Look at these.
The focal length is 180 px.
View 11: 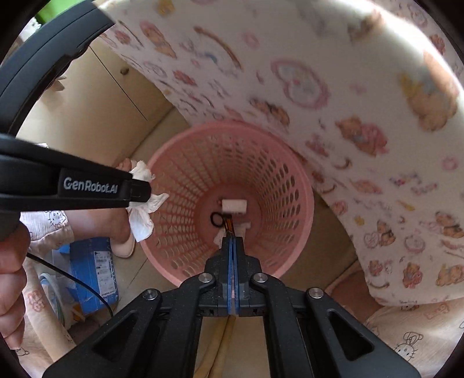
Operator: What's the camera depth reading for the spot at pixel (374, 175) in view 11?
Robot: 0.096 m
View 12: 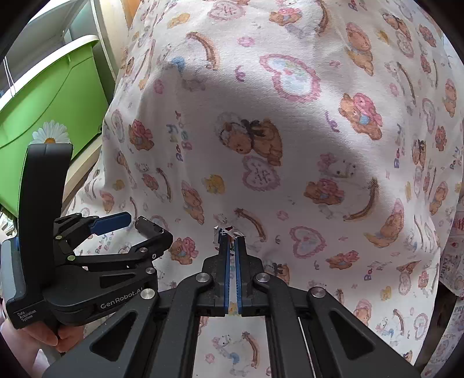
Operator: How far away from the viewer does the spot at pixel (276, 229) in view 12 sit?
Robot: 0.138 m
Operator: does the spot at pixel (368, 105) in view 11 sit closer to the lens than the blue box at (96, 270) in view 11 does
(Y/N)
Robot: Y
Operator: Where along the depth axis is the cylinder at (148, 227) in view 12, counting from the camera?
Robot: 0.186 m
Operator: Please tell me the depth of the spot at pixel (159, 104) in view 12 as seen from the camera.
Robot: 0.101 m
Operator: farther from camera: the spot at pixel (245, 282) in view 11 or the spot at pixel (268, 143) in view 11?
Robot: The spot at pixel (268, 143) in view 11
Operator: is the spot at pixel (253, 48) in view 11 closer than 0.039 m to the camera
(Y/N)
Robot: N
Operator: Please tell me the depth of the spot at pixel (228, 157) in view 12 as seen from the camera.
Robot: 0.107 m
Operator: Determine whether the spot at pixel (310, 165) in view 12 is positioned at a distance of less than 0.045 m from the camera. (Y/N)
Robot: N
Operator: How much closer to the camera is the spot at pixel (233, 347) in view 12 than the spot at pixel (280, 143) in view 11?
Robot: 0.118 m
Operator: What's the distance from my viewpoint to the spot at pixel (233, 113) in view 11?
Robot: 0.204 m
